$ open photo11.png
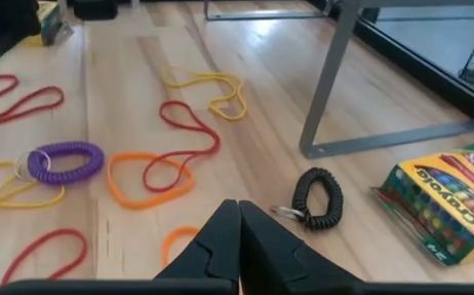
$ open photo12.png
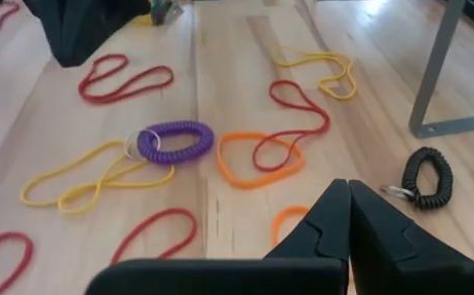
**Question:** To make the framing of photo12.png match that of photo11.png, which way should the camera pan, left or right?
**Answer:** right

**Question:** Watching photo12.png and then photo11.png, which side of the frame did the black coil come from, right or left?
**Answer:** right

